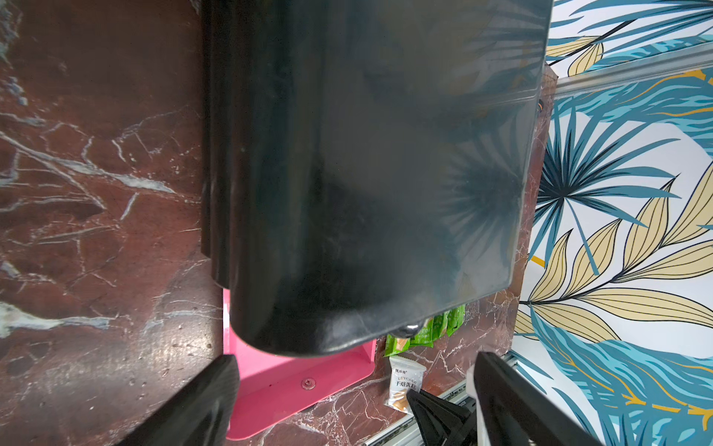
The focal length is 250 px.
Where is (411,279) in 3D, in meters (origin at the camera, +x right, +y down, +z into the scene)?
(0.026, 0.025, 0.116)

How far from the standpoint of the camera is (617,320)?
0.59 meters

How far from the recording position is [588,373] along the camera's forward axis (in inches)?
24.62

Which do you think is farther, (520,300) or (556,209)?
(520,300)

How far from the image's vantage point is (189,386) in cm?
7.4

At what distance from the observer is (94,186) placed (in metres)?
0.18

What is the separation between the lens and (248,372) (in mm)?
259

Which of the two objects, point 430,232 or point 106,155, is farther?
point 106,155

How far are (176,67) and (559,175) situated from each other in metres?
0.86

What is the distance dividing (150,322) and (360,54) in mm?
249

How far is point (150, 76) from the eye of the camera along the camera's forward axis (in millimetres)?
188

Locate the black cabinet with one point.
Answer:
[366,173]

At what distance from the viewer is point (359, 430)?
14.95 inches

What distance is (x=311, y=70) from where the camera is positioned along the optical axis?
83 millimetres

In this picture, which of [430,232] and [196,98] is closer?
[430,232]

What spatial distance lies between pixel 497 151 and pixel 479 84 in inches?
1.53

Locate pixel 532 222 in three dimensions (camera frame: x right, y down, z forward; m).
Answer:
(0.494, 0.000, 0.694)

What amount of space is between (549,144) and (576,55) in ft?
0.69
